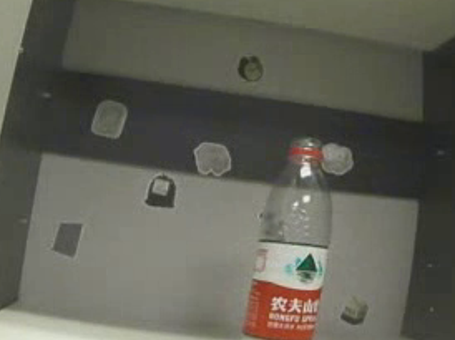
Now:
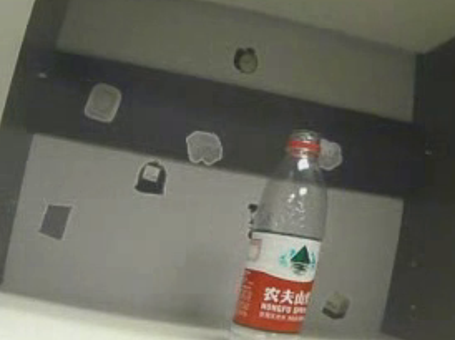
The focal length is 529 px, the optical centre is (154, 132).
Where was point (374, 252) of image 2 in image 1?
[390, 256]
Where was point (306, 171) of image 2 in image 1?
[309, 178]
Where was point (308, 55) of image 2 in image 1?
[312, 61]
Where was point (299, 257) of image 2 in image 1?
[305, 266]
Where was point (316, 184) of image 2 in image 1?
[319, 191]
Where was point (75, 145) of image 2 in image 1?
[84, 162]
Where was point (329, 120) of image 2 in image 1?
[338, 124]
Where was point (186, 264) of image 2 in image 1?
[199, 276]
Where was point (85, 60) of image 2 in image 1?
[89, 78]
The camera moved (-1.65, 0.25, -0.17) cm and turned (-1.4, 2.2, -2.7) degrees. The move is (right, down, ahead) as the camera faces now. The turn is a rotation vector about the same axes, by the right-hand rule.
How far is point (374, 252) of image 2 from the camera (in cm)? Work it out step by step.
In image 1: (390, 256)
Lens distortion: too large to triangulate
Depth: about 66.5 cm
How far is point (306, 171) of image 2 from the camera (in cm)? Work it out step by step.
In image 1: (309, 178)
Lens distortion: too large to triangulate
Depth: about 47.0 cm
